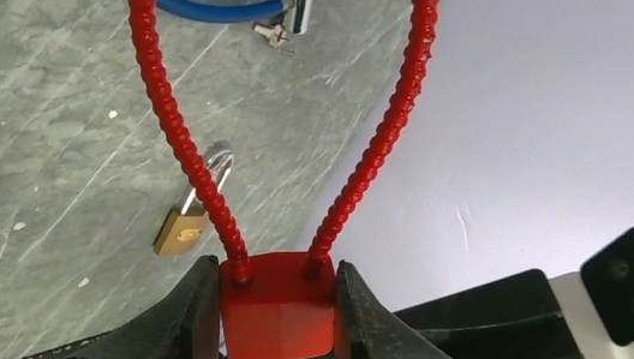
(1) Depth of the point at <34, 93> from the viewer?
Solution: 11.4 in
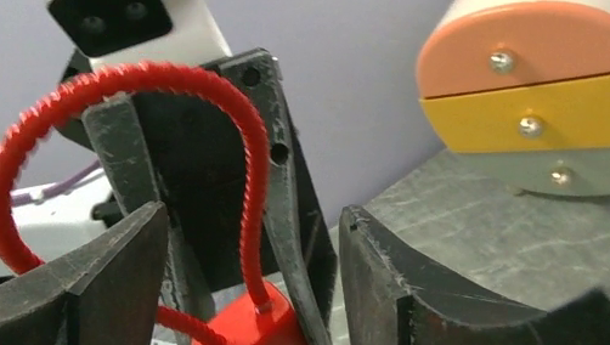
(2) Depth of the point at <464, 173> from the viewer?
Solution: 28.2 in
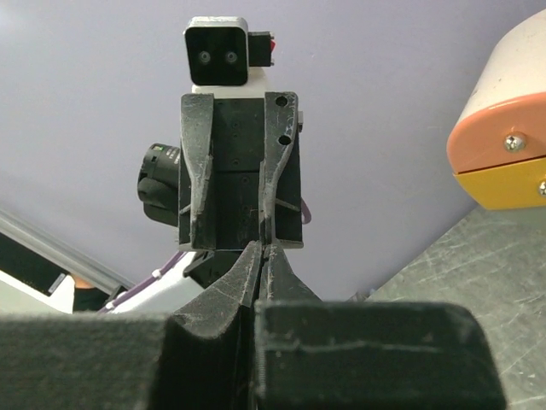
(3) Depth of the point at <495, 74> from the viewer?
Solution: 17.1 in
